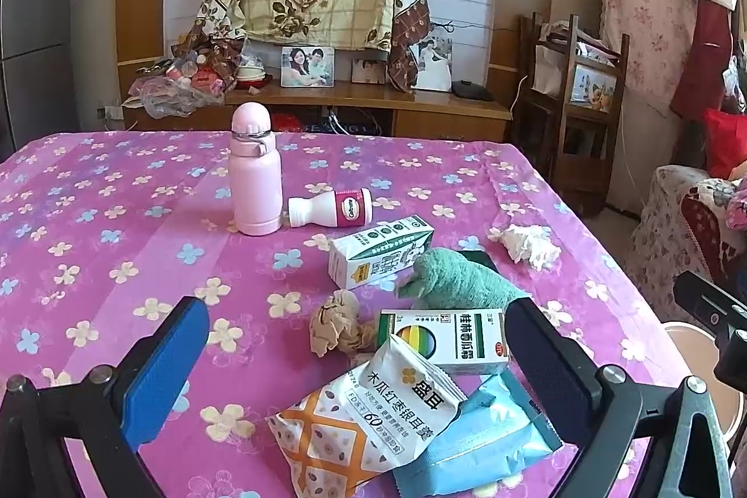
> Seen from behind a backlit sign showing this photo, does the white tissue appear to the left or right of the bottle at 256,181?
left
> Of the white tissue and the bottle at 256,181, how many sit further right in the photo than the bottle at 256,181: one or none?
one
